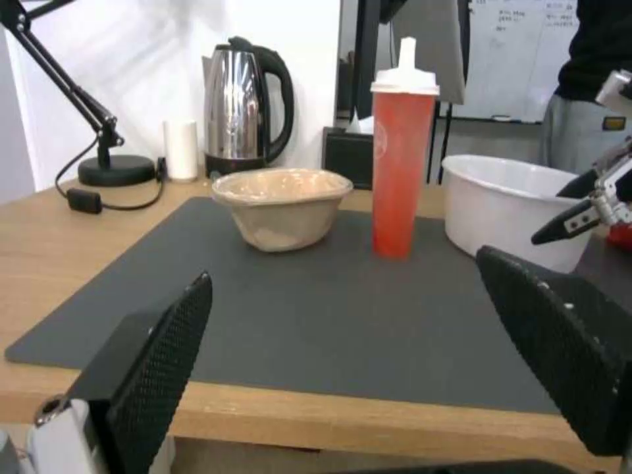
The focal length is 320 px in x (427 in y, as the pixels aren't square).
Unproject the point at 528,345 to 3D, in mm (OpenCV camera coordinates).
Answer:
(62, 23, 95)

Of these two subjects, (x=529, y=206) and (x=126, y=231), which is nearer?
(x=529, y=206)

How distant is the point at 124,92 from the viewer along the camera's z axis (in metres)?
0.841

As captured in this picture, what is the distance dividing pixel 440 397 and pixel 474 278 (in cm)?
21.4

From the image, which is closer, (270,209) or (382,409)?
(382,409)

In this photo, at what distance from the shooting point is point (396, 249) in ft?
1.490

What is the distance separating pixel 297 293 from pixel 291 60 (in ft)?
1.915

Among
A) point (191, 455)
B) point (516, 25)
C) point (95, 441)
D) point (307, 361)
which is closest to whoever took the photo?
point (95, 441)

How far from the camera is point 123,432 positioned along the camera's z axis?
7.0 cm

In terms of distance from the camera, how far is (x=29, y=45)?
60.1 cm

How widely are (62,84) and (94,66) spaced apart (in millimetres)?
234

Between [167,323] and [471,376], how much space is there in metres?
0.260

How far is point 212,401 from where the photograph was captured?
23.2 centimetres

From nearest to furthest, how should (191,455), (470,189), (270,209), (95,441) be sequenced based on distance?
(95,441) → (270,209) → (470,189) → (191,455)

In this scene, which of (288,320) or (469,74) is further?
(469,74)

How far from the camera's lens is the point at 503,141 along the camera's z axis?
301.2 centimetres

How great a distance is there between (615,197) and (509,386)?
211mm

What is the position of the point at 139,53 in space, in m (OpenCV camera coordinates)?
(-0.445, -0.357, 0.813)

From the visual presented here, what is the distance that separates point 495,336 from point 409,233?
0.535 feet

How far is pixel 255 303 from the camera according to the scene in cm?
34.0

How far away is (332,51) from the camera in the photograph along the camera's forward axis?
0.795m

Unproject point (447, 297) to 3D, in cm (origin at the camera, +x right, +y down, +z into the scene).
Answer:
(15.2, 4.8, 37.9)

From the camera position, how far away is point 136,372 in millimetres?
75
